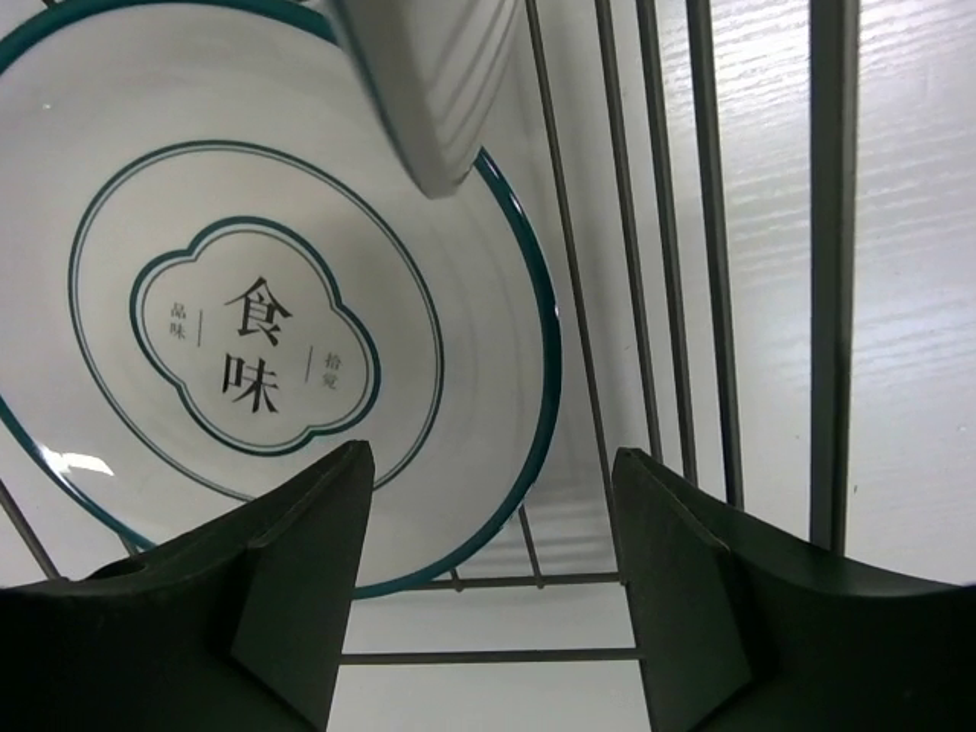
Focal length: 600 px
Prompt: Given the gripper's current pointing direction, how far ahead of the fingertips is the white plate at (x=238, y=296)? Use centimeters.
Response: 7.1 centimeters.

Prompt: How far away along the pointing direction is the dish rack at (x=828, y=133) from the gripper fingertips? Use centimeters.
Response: 6.8 centimeters.

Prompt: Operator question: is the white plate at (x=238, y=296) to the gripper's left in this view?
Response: Yes.

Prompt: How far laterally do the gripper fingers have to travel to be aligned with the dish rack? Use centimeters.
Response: Right by 9.0 centimeters.

